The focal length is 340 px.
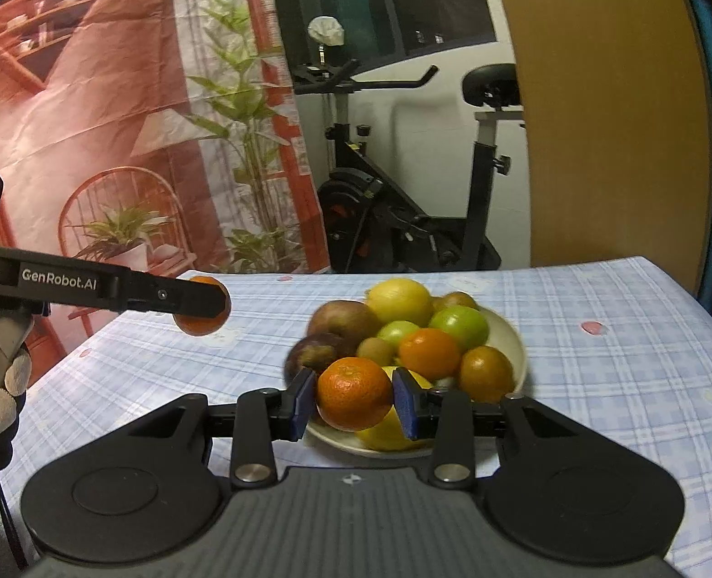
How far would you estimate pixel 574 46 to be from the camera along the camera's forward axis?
0.995 feet

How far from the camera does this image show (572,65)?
32.2 centimetres

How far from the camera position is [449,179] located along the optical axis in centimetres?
120.2

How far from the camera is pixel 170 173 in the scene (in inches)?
33.45

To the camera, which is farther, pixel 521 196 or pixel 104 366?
pixel 521 196

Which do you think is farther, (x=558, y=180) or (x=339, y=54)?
(x=339, y=54)

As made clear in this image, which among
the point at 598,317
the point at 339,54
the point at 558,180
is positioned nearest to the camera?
the point at 598,317

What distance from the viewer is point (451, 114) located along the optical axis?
1.073m

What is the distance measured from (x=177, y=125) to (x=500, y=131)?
3.313 ft

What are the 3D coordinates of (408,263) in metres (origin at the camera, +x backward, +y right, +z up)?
(-1.191, 0.186, 0.089)

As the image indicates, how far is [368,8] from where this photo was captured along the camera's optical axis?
1208 mm

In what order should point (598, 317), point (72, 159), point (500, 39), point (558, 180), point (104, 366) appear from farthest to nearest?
point (500, 39), point (72, 159), point (558, 180), point (104, 366), point (598, 317)

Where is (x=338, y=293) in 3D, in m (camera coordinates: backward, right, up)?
(-0.446, -0.023, -0.006)

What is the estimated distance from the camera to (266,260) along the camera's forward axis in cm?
112.7

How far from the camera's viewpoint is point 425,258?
42.91 inches

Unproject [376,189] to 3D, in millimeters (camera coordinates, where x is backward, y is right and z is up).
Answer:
(-1109, 68, 334)

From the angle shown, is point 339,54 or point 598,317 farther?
point 339,54

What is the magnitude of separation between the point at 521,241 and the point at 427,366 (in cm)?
105.8

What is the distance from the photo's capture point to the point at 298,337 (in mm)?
363

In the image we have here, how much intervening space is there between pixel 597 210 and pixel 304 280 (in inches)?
17.90

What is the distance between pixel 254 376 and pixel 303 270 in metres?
0.942

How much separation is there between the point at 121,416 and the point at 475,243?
3.068 ft

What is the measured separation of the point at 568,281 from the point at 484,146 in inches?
21.83
